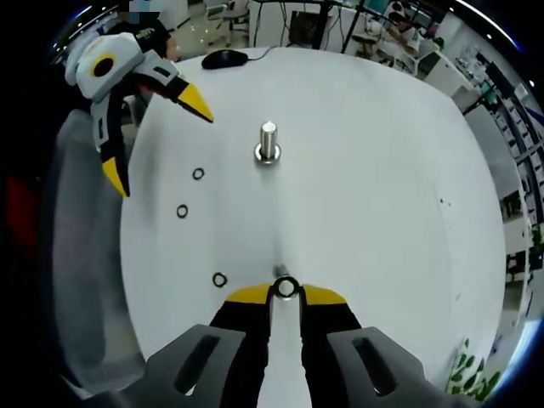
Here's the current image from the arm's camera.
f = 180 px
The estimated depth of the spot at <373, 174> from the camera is 10.1 inches.
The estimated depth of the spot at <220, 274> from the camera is 7.9 inches.
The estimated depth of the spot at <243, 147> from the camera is 9.8 inches.
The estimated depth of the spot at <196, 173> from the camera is 9.2 inches.
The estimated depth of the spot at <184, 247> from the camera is 8.1 inches.
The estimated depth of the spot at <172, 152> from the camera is 9.5 inches.
